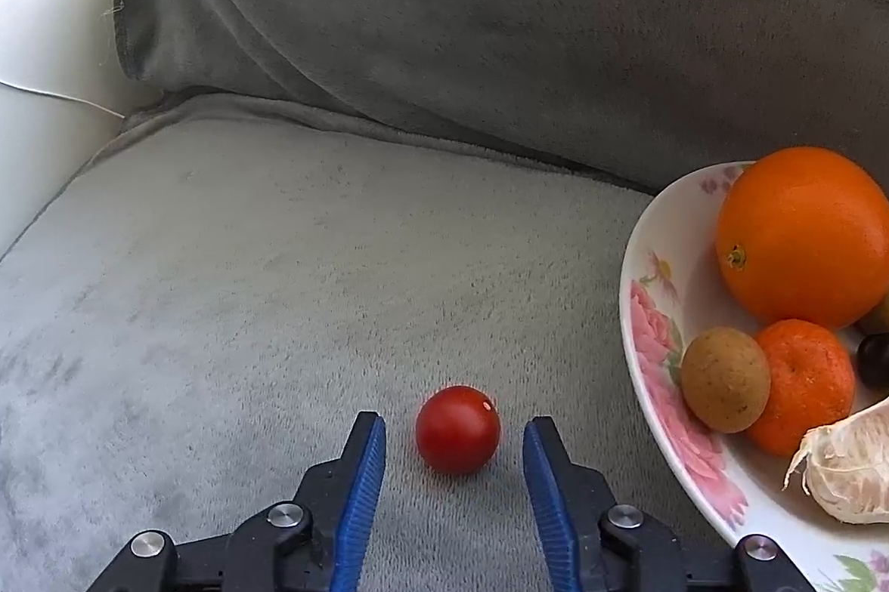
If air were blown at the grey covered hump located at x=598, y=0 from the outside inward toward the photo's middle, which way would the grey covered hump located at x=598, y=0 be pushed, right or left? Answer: left
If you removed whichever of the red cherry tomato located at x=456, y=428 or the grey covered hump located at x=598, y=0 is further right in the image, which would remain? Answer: the red cherry tomato
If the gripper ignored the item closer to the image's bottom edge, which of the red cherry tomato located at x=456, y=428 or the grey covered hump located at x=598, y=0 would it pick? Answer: the grey covered hump
